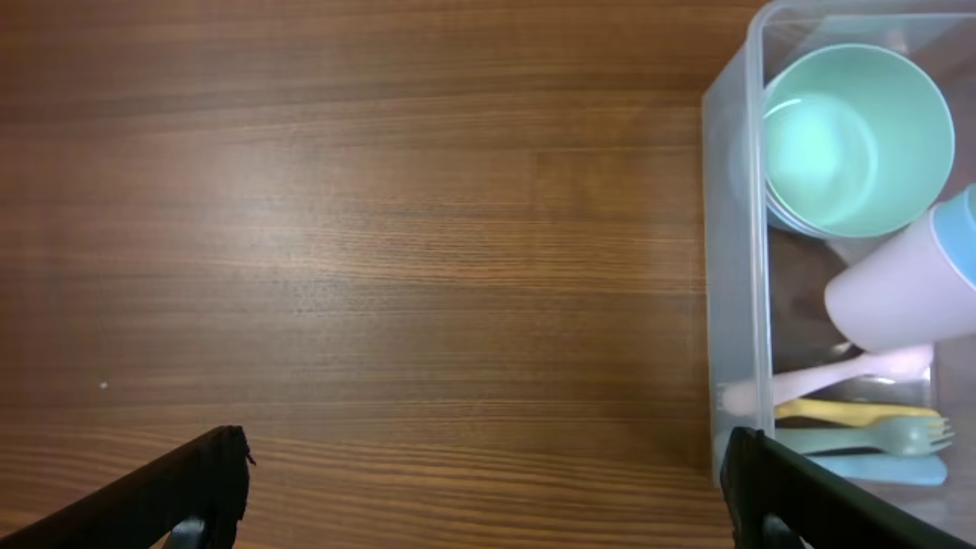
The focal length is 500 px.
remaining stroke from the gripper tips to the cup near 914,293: 16.9cm.
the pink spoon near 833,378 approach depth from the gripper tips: 20.8cm.
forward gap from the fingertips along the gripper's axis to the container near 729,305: 20.1cm.
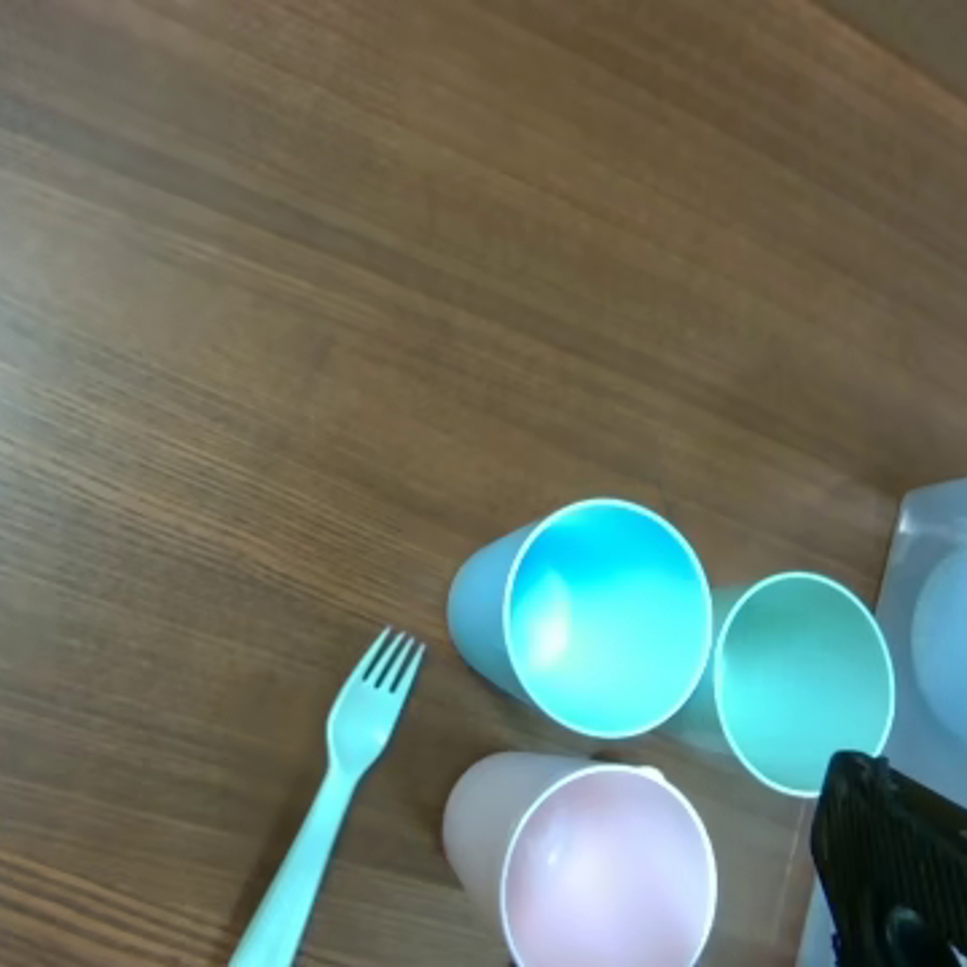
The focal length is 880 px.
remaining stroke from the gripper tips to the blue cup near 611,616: 20.9cm.
